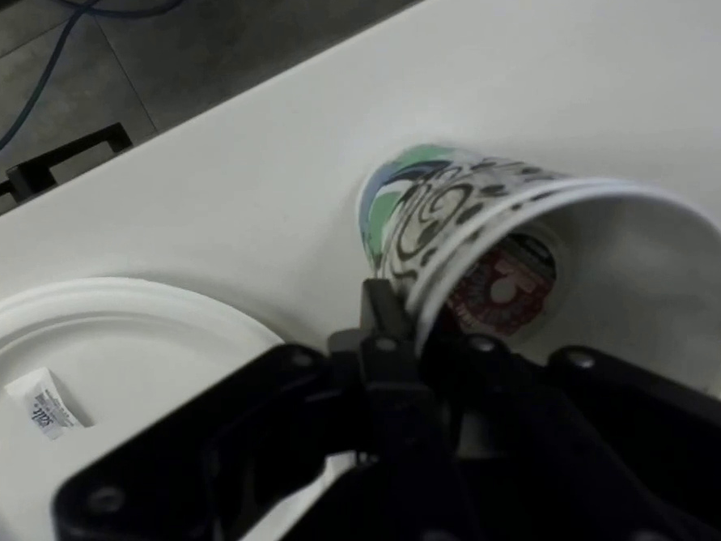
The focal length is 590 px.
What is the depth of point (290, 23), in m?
1.097
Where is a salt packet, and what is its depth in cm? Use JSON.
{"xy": [44, 404], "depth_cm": 30.4}
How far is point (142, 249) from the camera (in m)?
0.283
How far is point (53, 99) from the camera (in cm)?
113.7
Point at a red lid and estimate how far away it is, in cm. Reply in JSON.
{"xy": [504, 282], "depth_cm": 23.0}
